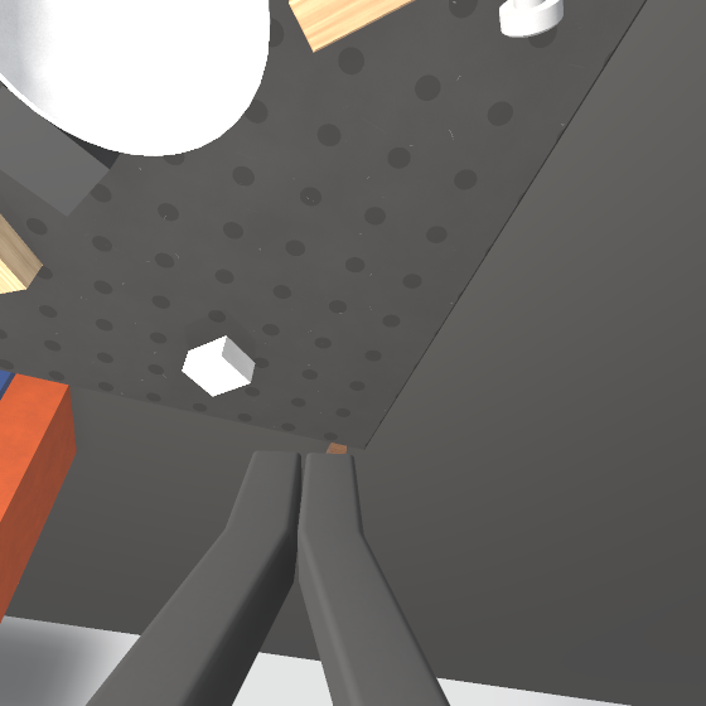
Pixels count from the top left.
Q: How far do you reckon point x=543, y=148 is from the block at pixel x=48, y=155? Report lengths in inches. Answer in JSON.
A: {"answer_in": 11.6}
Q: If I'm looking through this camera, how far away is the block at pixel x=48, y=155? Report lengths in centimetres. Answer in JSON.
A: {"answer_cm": 32.1}
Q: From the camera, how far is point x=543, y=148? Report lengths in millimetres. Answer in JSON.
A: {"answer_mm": 354}
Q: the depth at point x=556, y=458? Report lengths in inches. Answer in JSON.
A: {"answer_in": 79.2}
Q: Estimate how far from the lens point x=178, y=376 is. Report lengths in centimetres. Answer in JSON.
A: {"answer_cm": 54.7}
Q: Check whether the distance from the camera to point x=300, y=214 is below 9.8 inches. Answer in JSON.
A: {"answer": false}
